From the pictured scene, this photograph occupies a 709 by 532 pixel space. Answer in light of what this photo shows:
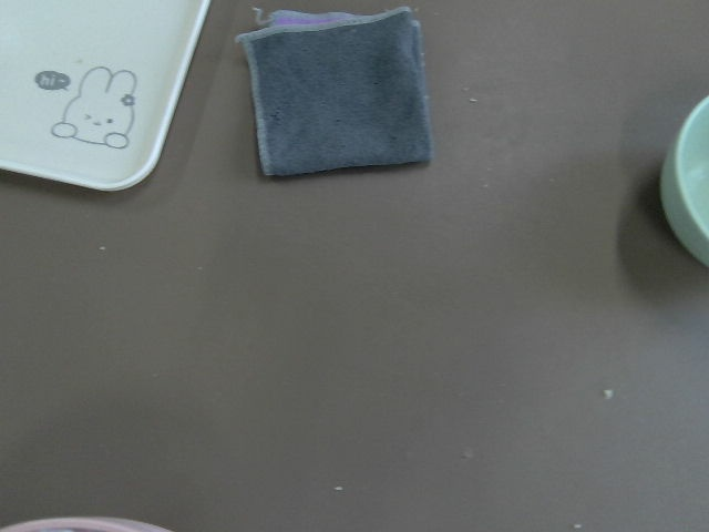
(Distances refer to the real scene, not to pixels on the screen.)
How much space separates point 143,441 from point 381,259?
19.4cm

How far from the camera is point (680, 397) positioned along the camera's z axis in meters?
0.325

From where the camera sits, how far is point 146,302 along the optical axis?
1.144 ft

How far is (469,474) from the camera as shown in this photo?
12.49 inches

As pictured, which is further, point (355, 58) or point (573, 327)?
point (355, 58)

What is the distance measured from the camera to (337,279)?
349 millimetres

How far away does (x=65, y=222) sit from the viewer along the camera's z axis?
0.363m

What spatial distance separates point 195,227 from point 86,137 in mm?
109

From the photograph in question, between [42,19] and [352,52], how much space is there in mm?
248

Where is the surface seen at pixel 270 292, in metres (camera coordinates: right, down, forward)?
(-0.058, 0.019, 0.348)

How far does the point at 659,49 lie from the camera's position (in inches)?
15.04

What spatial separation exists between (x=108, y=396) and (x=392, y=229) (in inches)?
8.60

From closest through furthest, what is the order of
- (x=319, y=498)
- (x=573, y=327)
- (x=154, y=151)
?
(x=319, y=498)
(x=573, y=327)
(x=154, y=151)

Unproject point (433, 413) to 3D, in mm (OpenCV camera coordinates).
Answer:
(50, 95, 327)

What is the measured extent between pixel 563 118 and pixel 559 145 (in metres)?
0.022

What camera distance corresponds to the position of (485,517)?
311 mm

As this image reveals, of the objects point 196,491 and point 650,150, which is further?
point 650,150

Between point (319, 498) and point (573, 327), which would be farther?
point (573, 327)

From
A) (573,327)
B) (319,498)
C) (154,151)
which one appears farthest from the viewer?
(154,151)

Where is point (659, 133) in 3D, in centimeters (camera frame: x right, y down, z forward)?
(21.8, -9.4, 36.7)

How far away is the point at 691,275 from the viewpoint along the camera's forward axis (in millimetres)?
343

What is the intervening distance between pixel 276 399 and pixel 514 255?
0.186 meters

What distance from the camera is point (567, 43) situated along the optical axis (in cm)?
38.5
